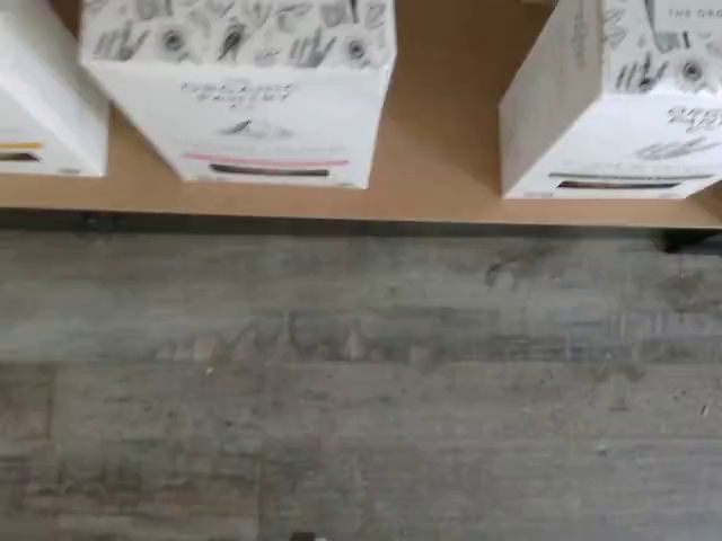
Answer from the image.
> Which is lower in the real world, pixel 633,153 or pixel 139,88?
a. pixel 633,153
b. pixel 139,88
a
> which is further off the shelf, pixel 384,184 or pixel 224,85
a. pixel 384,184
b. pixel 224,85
b
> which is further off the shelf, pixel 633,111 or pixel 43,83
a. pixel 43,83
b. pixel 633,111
b
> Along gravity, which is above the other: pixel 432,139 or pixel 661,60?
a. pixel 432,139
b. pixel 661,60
b
